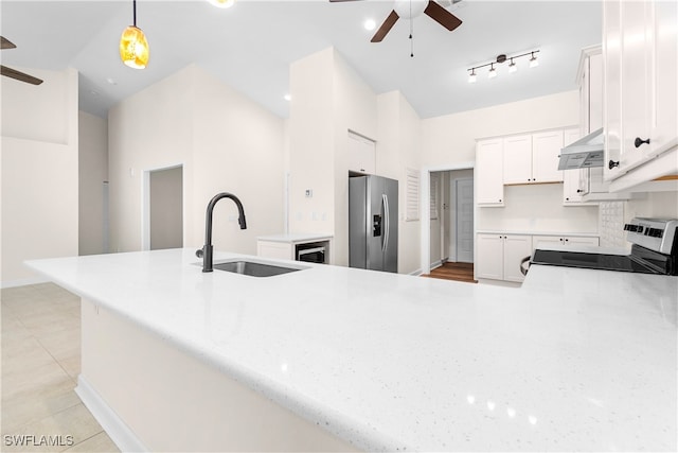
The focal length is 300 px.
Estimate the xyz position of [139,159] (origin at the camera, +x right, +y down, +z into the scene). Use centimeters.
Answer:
(-374, -125, 553)

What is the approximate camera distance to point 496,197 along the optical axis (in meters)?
4.62

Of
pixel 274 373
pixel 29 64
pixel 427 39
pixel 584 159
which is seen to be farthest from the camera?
pixel 29 64

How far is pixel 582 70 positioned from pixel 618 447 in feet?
10.2

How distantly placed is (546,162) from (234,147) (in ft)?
16.3

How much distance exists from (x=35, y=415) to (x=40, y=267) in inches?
39.4

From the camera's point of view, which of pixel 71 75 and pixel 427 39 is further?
pixel 71 75

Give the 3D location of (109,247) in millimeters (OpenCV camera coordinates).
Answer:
(-4980, 460, 6410)

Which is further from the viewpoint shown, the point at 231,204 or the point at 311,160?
the point at 231,204

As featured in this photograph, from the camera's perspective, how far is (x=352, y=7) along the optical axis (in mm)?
3100

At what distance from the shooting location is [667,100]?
67cm

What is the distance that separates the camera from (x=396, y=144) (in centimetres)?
470

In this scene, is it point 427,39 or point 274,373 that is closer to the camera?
point 274,373

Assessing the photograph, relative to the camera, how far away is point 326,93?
12.5 ft

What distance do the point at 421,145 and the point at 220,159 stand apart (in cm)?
362

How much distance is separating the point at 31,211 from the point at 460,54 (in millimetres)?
6725

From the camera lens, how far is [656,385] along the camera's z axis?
0.45 meters

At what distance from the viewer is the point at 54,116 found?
4.95 meters

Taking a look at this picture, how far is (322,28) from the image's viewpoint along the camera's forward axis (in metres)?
3.45

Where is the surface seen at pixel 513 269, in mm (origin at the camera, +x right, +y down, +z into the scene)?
(2576, 642, 4363)

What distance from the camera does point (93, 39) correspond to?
14.0 ft

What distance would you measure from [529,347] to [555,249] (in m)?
2.00

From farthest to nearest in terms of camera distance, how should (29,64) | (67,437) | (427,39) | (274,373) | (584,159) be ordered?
(29,64), (427,39), (584,159), (67,437), (274,373)
